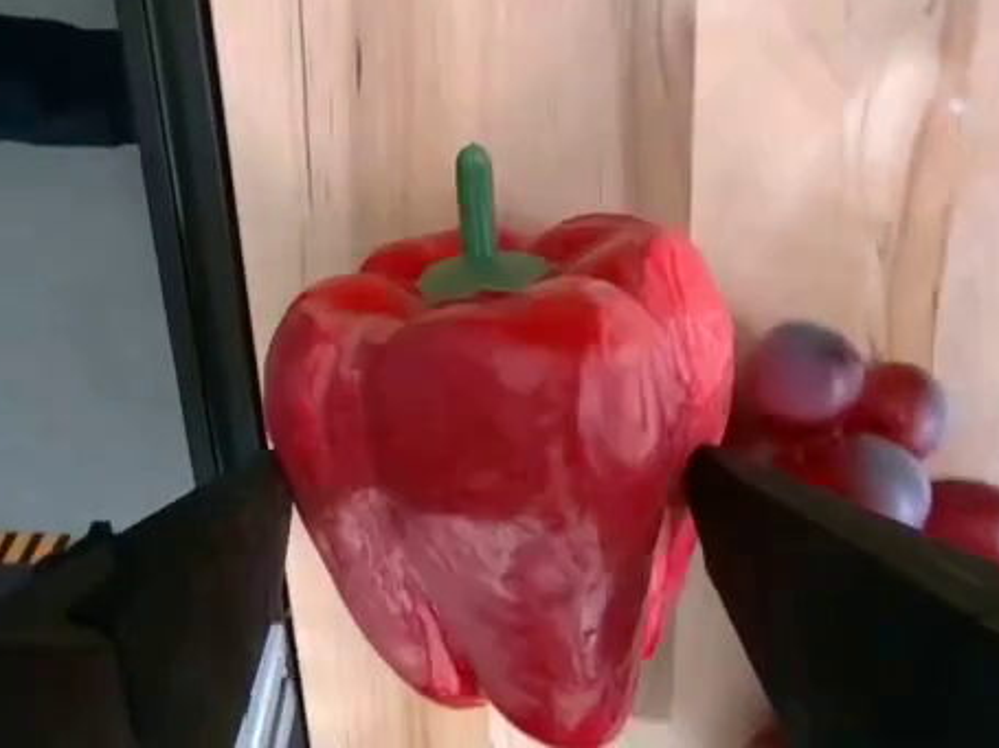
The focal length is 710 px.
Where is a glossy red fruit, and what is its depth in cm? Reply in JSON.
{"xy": [896, 411], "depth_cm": 12.2}
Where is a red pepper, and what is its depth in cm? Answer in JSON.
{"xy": [501, 371], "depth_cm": 8.4}
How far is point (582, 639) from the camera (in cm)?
9.4
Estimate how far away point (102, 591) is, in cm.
6.3
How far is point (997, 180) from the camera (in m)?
0.118
